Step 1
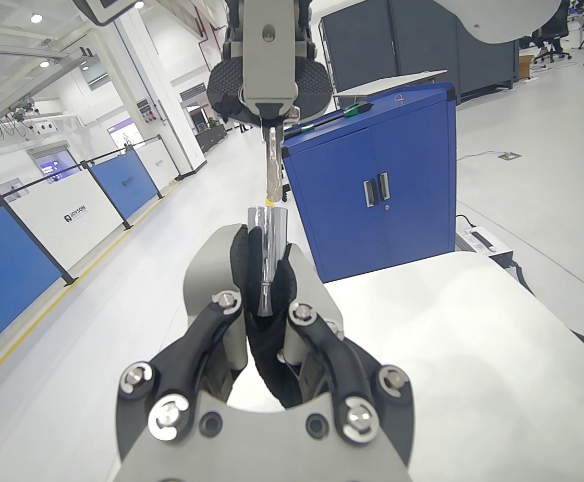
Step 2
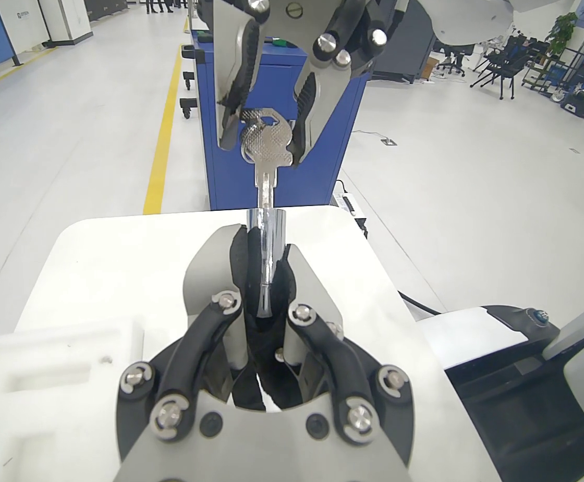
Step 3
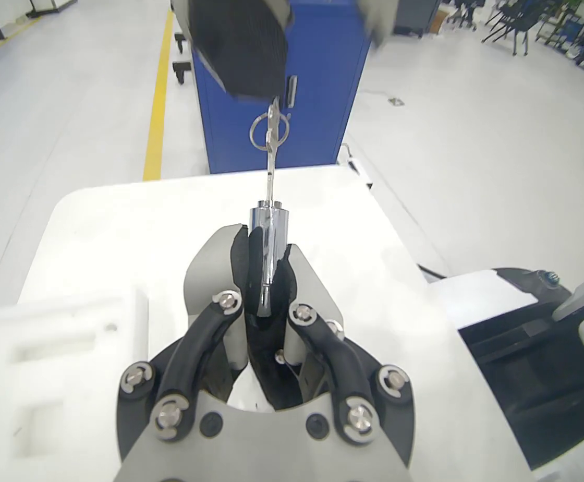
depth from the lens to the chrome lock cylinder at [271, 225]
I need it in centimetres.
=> 11 cm
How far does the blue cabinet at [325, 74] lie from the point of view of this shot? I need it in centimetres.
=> 94 cm
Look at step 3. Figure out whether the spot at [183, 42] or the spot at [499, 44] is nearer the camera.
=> the spot at [183, 42]
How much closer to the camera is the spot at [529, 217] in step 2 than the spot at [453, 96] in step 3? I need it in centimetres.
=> 64 cm
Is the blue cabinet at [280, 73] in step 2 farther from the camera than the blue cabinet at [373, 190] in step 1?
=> no
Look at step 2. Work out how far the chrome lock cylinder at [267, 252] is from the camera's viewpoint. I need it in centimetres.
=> 11 cm
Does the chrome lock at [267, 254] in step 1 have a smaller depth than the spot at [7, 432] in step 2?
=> yes
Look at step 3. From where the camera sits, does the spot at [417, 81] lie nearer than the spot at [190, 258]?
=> no
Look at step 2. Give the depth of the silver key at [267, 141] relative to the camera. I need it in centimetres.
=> 13 cm
